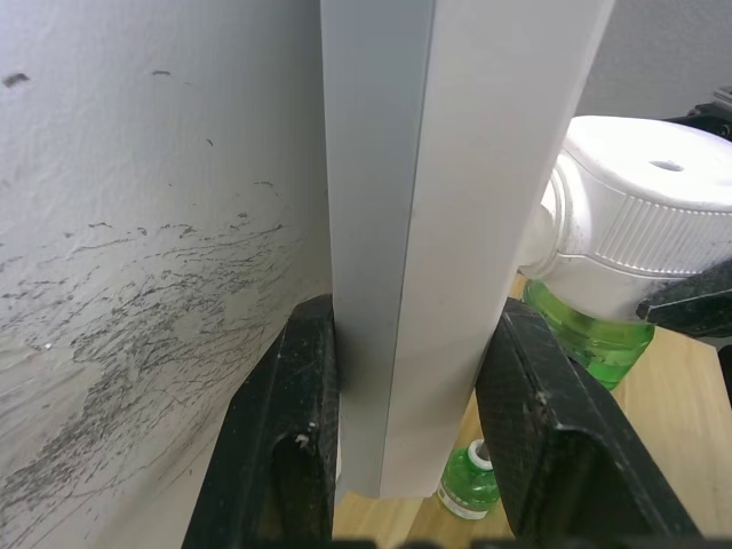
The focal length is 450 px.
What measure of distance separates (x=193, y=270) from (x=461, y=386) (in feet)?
0.23

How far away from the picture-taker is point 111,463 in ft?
0.38

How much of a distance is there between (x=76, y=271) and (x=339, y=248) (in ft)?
0.17

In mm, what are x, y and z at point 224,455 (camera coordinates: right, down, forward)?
(-19, 25, 60)

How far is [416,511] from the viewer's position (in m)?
0.30

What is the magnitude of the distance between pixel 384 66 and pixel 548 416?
5.0 centimetres

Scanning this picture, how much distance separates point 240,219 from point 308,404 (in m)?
0.07

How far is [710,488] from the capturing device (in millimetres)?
348

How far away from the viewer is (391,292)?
6.9cm

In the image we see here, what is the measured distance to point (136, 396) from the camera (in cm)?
11.4

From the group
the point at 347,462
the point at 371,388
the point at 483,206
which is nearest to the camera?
the point at 483,206

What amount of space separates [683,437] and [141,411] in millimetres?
442

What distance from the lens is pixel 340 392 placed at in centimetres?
8.7

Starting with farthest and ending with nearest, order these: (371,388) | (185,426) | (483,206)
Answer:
(185,426) > (371,388) > (483,206)

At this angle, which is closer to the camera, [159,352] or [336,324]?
[336,324]

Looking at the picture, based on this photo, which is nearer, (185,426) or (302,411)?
(302,411)

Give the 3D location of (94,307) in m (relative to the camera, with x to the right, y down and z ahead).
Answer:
(-0.055, 0.007, 0.090)

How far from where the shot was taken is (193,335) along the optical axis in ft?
0.41

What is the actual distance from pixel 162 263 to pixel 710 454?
461 mm

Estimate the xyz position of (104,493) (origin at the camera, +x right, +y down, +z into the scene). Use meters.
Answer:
(-0.069, 0.058, 0.117)

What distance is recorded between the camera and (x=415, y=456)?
10.2cm

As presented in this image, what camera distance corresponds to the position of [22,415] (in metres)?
0.09

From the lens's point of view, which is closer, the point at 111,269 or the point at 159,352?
the point at 111,269
